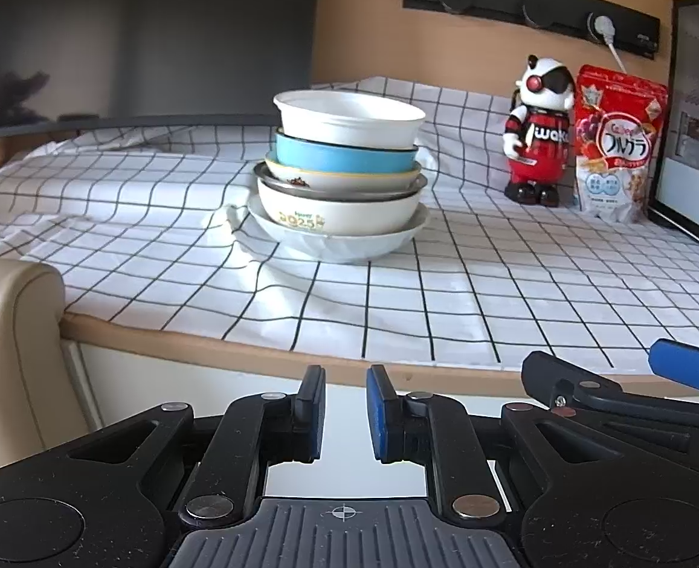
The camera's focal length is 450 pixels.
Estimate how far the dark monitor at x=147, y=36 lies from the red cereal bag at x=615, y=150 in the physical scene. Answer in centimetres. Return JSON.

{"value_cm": 79.6}

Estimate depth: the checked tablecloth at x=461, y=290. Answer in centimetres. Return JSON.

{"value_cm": 40.6}

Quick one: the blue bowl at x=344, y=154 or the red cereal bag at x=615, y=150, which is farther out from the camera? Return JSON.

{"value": "red cereal bag"}

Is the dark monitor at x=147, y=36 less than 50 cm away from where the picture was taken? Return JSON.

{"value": false}

